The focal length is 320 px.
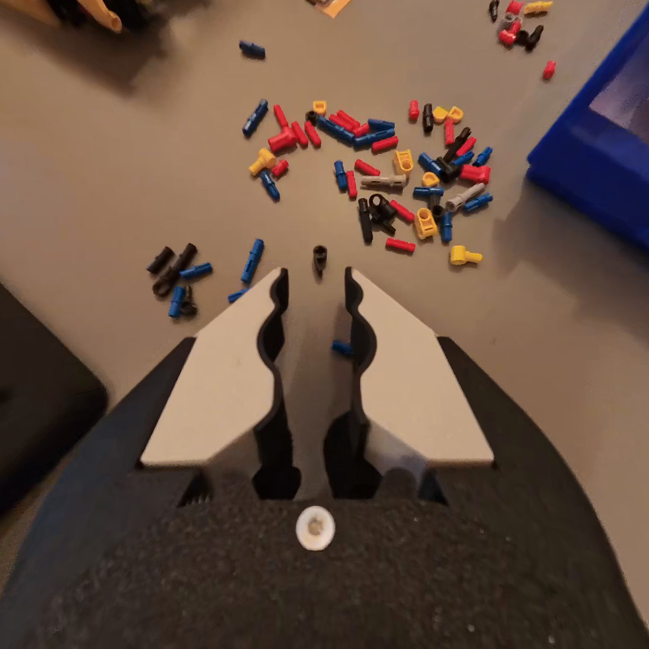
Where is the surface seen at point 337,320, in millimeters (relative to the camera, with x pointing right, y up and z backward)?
(6, 3, -167)

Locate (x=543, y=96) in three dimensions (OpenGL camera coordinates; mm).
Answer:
(134, 141, -191)

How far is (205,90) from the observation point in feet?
0.613

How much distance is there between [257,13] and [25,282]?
21.5cm

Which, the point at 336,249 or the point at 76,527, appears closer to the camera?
the point at 76,527

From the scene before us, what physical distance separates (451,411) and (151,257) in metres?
0.165

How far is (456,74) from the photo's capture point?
19.2cm

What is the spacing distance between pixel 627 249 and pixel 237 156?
224mm

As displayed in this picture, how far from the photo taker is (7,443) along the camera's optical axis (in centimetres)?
13.5

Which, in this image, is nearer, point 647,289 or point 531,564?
point 531,564

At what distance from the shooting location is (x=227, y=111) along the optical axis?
185 mm

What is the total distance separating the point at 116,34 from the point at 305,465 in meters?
0.281

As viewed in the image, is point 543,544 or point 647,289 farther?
point 647,289

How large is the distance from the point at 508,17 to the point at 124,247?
0.271m

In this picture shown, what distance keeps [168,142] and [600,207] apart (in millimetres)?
230

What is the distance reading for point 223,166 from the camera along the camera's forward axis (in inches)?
7.05

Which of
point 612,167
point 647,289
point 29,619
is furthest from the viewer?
point 647,289

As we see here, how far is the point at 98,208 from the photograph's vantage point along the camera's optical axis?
0.568 ft

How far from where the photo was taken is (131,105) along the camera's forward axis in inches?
7.24

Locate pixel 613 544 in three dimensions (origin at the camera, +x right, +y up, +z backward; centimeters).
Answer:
(13.1, -9.9, -15.4)

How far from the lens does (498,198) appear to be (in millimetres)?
180

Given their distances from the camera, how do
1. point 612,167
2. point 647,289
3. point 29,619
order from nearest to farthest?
point 29,619 → point 612,167 → point 647,289

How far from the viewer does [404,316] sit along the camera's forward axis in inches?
4.06
